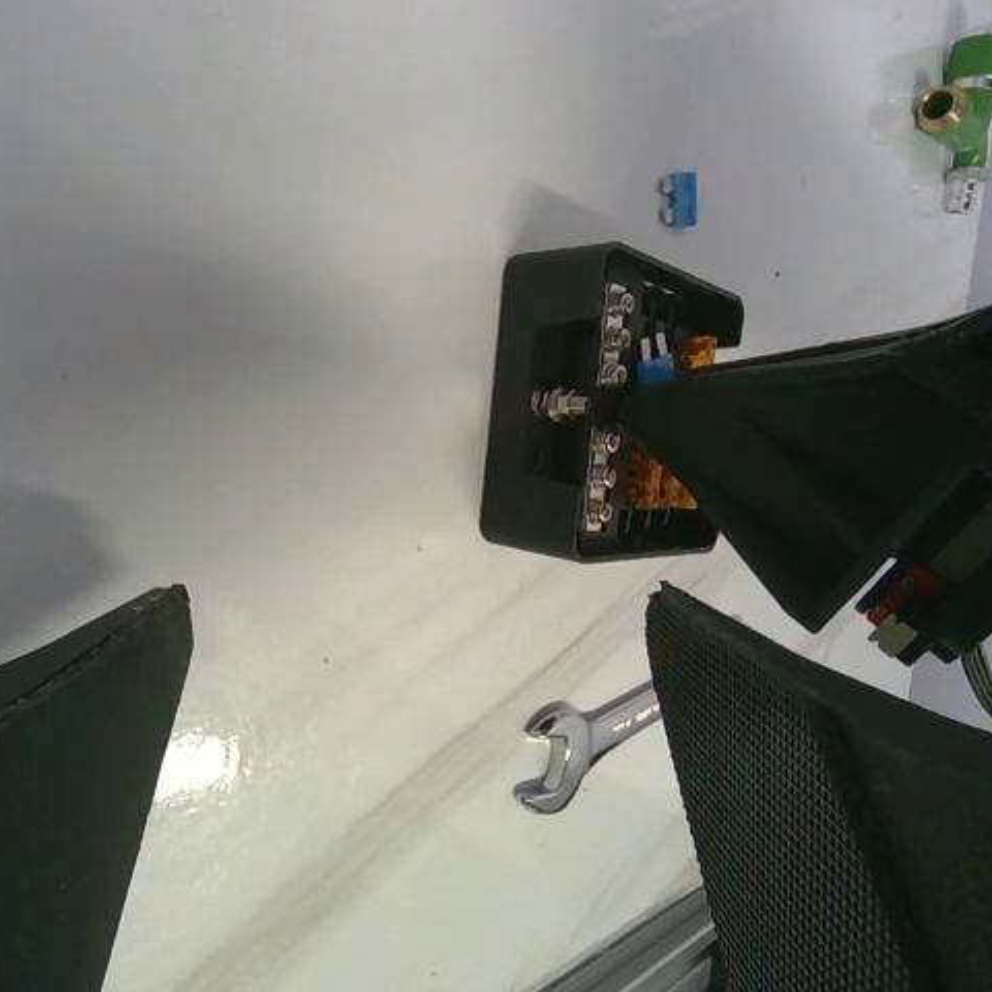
from the fingertips, is the silver wrench under 10 inches away
Yes or no?
Answer:
yes
What lateral correction lines the TCP up with the blue fuse at column 680, row 184? A rough figure will do.
Answer:
right: 4 inches
How far does the blue fuse at column 680, row 184 lie from the point of view of this shot? A rough figure will do.
Answer:
11 inches
